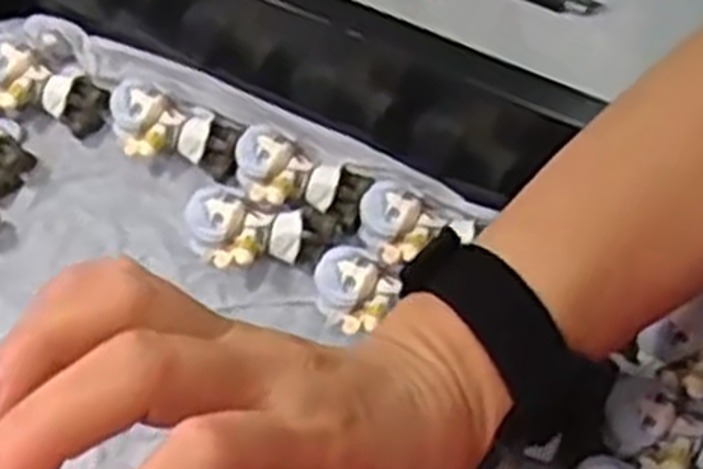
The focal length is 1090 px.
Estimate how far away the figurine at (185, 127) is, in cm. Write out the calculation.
Edges: (108, 111), (236, 148)
Physical size ~ 6.0 cm
Apparent size = sqrt((236 - 108)**2 + (148 - 111)**2) = 133 px
Depth = focal length * physical size / apparent size = 1090 * 6.0 / 133 = 49.2 cm
